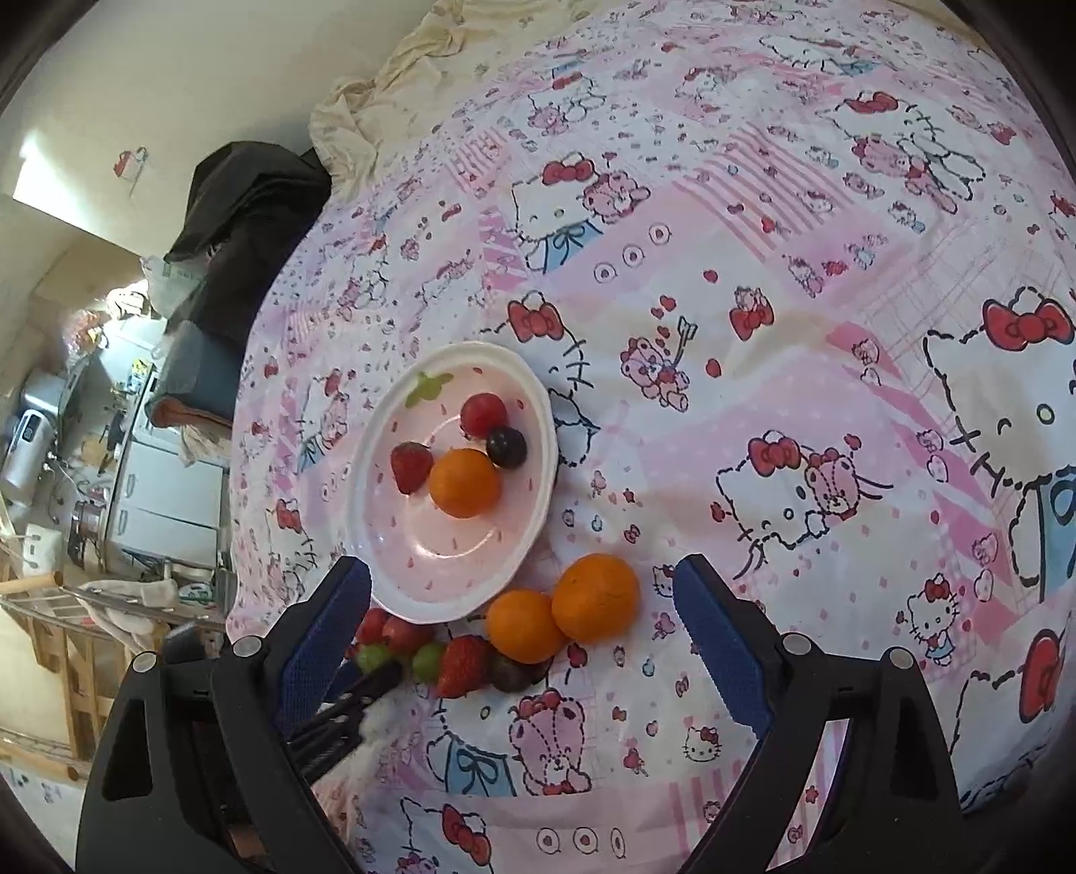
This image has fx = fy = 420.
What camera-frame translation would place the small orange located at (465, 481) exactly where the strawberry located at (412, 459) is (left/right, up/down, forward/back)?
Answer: 1.8 inches to the left, 0.4 inches up and 2.1 inches forward.
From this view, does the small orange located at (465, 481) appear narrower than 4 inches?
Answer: Yes.
